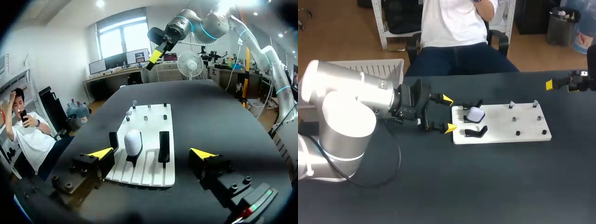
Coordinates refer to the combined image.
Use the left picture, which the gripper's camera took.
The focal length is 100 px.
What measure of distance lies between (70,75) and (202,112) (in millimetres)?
2841

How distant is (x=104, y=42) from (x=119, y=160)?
3446 millimetres

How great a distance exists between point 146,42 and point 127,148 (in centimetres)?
294.9

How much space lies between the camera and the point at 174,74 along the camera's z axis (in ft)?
7.431

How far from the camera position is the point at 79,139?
0.938ft

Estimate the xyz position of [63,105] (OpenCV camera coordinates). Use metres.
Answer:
(-1.972, -0.144, 1.771)

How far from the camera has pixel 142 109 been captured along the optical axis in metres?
0.386

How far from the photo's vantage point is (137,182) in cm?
15.4

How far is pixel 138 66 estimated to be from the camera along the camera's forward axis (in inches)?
87.58

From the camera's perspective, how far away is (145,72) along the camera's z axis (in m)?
2.350

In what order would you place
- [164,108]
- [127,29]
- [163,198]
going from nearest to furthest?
[163,198] < [164,108] < [127,29]

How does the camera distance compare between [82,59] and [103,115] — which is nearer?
[103,115]

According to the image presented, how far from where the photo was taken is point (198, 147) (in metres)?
0.208

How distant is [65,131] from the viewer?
694 mm

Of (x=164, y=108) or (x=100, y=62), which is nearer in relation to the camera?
(x=164, y=108)

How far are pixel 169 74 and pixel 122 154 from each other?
2.335 m

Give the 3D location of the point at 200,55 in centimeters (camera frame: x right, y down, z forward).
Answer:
(85.6, -94.7, 139.0)
